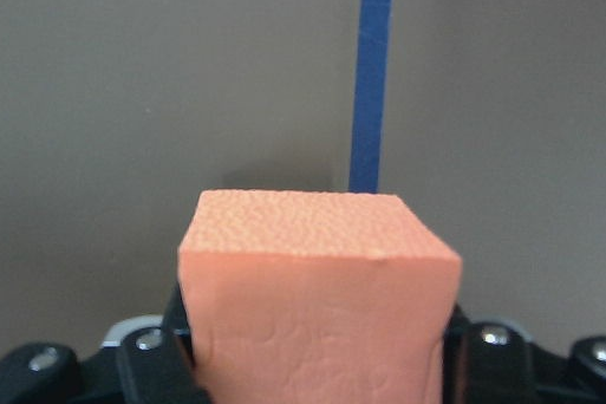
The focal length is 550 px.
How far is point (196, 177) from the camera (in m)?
0.182
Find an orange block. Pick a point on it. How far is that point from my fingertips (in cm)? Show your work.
Where the fingertips would meet: pixel (304, 290), depth ≈ 15.9 cm
Orange block: pixel (319, 294), depth ≈ 11.6 cm
Forward = object depth - fingertip depth = 11.6 - 15.9 = -4.3 cm
Right of the fingertips ≈ 0.0 cm
Down from the fingertips ≈ -1.0 cm
Distance = √(forward² + right² + down²) = √((-4.3)² + 0.0² + (-1.0)²) = 4.4 cm
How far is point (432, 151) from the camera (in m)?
0.183
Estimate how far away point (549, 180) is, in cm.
18.6
